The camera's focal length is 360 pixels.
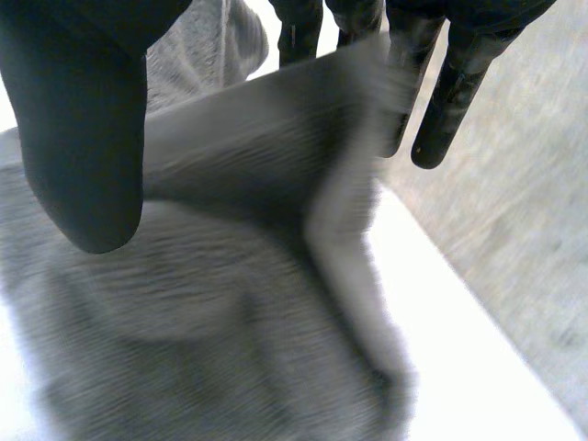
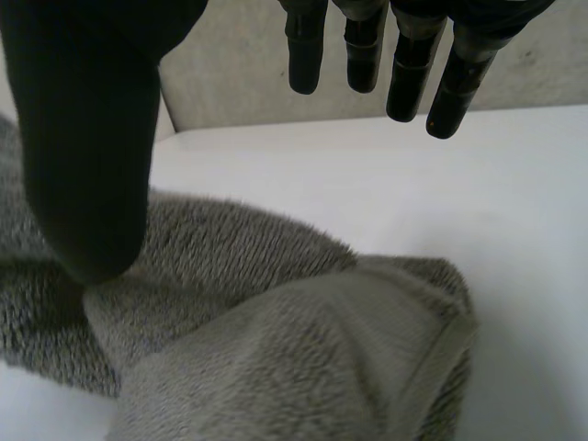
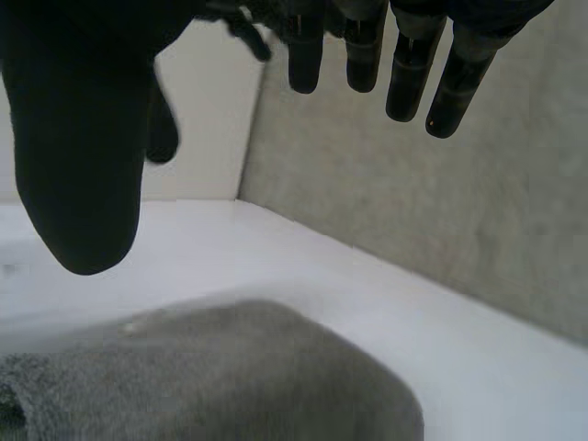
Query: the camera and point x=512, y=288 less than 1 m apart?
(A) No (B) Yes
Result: (B) Yes
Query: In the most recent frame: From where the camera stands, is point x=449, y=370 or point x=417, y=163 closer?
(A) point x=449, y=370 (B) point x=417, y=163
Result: (A) point x=449, y=370
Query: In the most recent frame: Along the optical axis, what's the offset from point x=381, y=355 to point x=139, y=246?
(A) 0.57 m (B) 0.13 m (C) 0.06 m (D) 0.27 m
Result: (B) 0.13 m
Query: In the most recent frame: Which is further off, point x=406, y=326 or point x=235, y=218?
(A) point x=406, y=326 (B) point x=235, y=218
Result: (B) point x=235, y=218
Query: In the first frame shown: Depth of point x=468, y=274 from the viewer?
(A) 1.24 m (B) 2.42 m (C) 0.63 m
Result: (C) 0.63 m
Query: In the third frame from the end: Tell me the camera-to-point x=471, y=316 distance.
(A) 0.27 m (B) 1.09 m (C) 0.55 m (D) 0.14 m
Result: (C) 0.55 m
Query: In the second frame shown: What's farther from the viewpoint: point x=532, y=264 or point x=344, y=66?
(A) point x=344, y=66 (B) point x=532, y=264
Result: (A) point x=344, y=66
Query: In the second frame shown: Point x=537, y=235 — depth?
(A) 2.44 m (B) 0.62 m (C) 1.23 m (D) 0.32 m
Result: (D) 0.32 m
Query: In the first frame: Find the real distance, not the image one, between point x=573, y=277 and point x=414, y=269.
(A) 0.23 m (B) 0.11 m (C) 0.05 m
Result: (A) 0.23 m
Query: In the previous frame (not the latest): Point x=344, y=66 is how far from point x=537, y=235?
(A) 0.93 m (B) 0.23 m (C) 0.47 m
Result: (C) 0.47 m
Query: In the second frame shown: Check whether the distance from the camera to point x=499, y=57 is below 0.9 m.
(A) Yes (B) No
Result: (A) Yes
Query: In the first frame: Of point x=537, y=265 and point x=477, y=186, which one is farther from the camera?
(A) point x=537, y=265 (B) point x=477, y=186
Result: (B) point x=477, y=186
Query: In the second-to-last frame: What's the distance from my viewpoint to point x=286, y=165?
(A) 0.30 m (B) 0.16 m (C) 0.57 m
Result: (C) 0.57 m
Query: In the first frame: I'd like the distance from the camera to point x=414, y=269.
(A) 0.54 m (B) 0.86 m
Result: (A) 0.54 m
